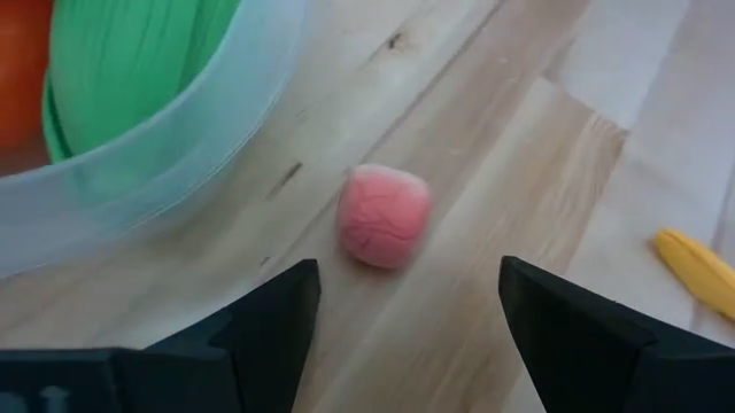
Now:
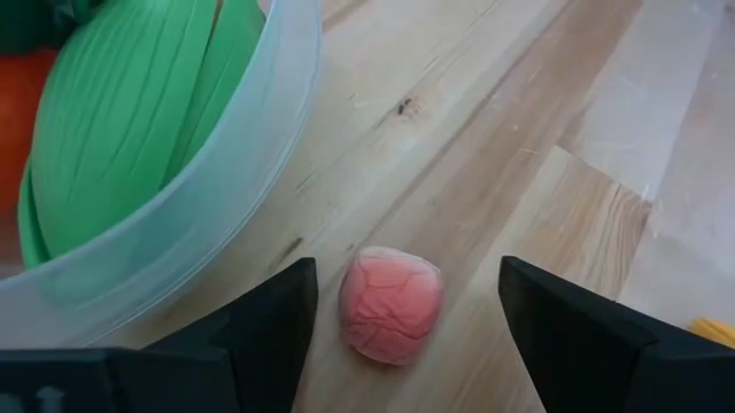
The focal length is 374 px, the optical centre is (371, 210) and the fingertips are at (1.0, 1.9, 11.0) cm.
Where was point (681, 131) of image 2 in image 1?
[661, 64]
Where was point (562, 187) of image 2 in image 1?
[545, 116]
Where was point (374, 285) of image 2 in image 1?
[368, 195]
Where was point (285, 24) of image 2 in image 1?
out of view
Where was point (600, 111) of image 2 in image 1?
[585, 44]
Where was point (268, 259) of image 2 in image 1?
[271, 182]
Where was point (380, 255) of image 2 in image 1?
[374, 172]
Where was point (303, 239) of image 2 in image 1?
[303, 164]
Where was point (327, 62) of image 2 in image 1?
out of view
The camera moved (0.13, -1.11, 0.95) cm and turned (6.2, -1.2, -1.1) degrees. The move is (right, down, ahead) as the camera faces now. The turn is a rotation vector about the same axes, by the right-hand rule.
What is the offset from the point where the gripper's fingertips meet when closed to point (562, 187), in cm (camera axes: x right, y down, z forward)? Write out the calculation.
Same point in image 1: (545, 116)
Lens distortion: small
With the camera's turn undone = (545, 116) rotated by (-6.2, 1.2, 1.1) degrees = (552, 161)
Shift in y = 161 - 187 = -26 px
Pixels from centre = 161 - 210 = -49 px
Depth = (focal length × move down - pixels from centre × move ahead) / shift = (374 × (-1.11) - (-49) × 0.95) / (-26) = (-415.14 - (-46.55)) / (-26) = -368.59 / (-26) = 14.2 cm
Right of the camera = (x - centre x) × depth / focal length = (562 - 371) × 14.2 / 374 = 7.3 cm
Down from the camera = (y - centre y) × depth / focal length = (187 - 210) × 14.2 / 374 = -0.9 cm
Offset = (right, down, depth) - fingertips = (7.3, -0.9, 14.2) - (1.0, 1.9, 11.0) = (6.3, -2.8, 3.2) cm
Would closing now pinch that exact spot? no
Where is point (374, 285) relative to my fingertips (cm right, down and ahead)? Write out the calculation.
Same point in image 1: (368, 195)
Lens distortion: small
With the camera's turn undone = (368, 195) rotated by (-6.2, 1.2, 1.1) degrees = (376, 236)
Shift in y = 236 - 285 = -49 px
Pixels from centre = 236 - 210 = 26 px
Depth = (focal length × move down - pixels from centre × move ahead) / shift = (374 × (-1.11) - 26 × 0.95) / (-49) = (-415.14 - 24.7) / (-49) = -439.84 / (-49) = 9.0 cm
Right of the camera = (x - centre x) × depth / focal length = (374 - 371) × 9.0 / 374 = 0.1 cm
Down from the camera = (y - centre y) × depth / focal length = (285 - 210) × 9.0 / 374 = 1.8 cm
Offset = (right, down, depth) - fingertips = (0.1, 1.8, 9.0) - (1.0, 1.9, 11.0) = (-0.9, -0.1, -2.0) cm
Would closing now pinch that exact spot? yes
